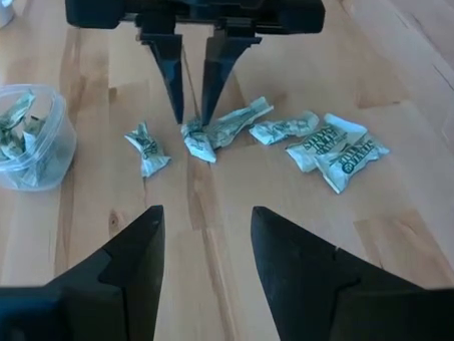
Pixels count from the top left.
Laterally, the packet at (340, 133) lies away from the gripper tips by 11 centimeters to the right.
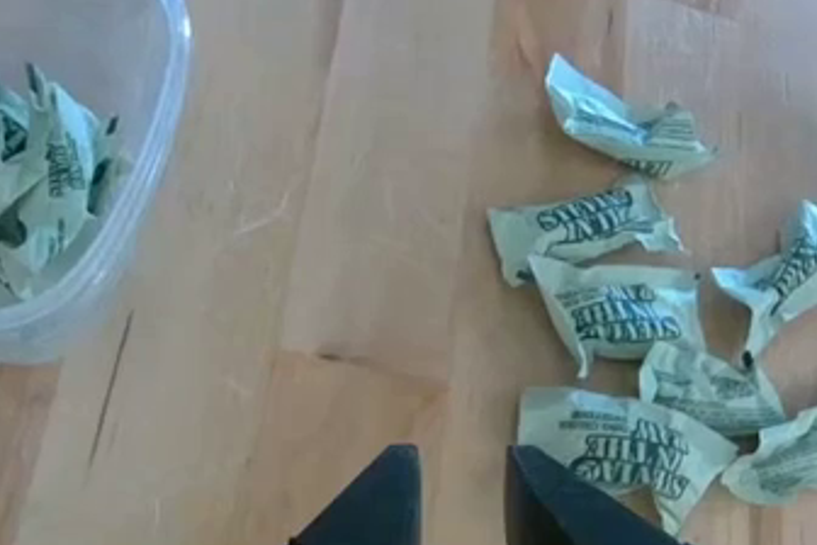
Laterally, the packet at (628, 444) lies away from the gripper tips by 4 centimeters to the right.
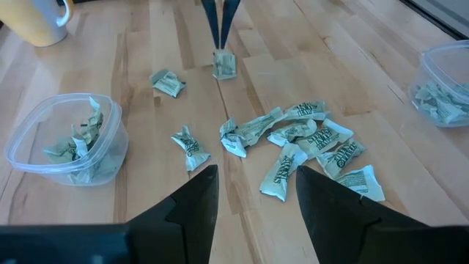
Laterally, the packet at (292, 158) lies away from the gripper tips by 4 centimeters to the right.
